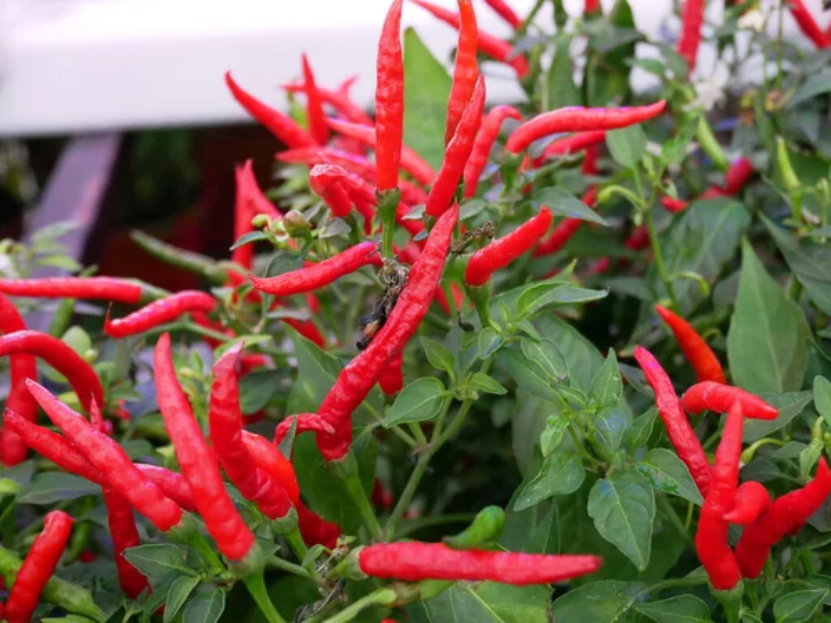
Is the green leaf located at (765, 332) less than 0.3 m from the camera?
no

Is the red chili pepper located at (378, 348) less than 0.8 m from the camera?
yes

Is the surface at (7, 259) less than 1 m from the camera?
yes

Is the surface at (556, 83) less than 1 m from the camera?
yes

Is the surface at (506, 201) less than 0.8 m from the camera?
yes

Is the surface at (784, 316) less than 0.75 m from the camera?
yes

